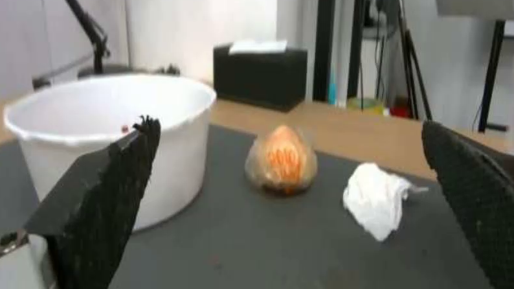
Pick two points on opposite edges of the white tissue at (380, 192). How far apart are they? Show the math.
Actual size ≈ 7.1 cm
Edges: (358, 222), (394, 175)
Size in the image = √((394 − 358)² + (222 − 175)²) = 59 px
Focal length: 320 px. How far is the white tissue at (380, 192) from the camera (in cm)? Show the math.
Distance = focal length × actual size ÷ size in the image = 320 × 7.1 ÷ 59 = 38.5 cm
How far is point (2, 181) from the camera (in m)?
0.452
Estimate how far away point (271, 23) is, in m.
0.813
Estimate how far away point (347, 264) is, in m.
0.309
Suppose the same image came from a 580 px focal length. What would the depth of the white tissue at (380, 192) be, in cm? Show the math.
Distance = focal length × actual size ÷ size in the image = 580 × 7.1 ÷ 59 = 69.8 cm
